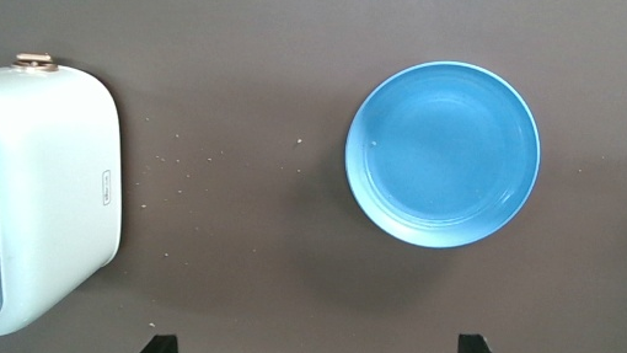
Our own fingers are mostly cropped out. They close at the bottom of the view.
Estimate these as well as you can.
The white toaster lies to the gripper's left.
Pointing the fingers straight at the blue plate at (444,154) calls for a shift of 111 mm right and 43 mm up.
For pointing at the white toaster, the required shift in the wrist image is up.
